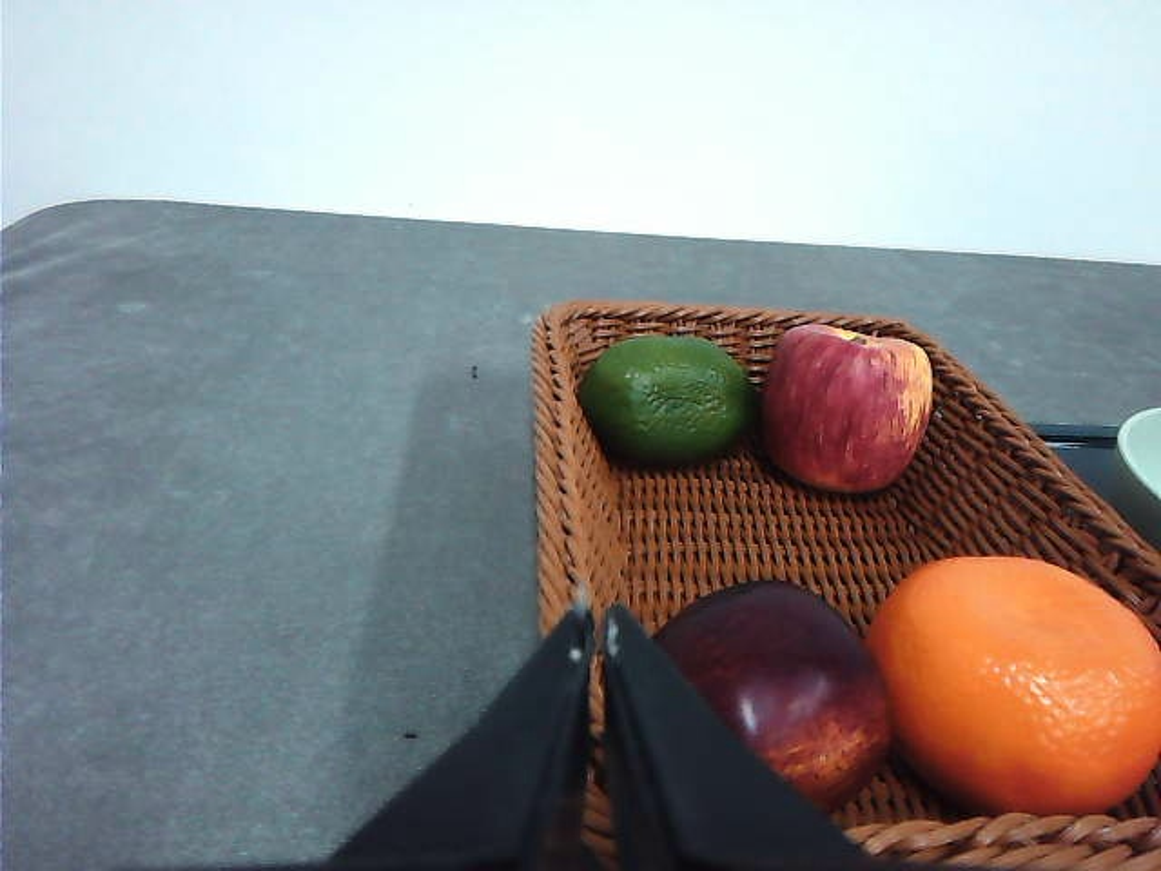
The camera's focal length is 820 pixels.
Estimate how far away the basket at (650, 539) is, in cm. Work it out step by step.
Physical span: about 19.9 cm
Edge pixels: (536, 465), (1070, 470)
Span in the image = sqrt((1070 - 536)^2 + (470 - 465)^2) = 534 px
Depth = focal length * physical span / span in the image = 820 * 19.9 / 534 = 30.6 cm
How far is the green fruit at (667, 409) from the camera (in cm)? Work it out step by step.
Physical span: about 5.7 cm
Edge pixels: (667, 336), (667, 463)
Span in the image = 463 - 336 = 127 px
Depth = focal length * physical span / span in the image = 820 * 5.7 / 127 = 36.8 cm
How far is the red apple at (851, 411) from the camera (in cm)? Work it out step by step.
Physical span: about 6.7 cm
Edge pixels: (764, 395), (925, 425)
Span in the image = sqrt((925 - 764)^2 + (425 - 395)^2) = 164 px
Depth = focal length * physical span / span in the image = 820 * 6.7 / 164 = 33.5 cm
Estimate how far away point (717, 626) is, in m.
0.21
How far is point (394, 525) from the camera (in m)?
0.35
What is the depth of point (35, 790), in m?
0.23
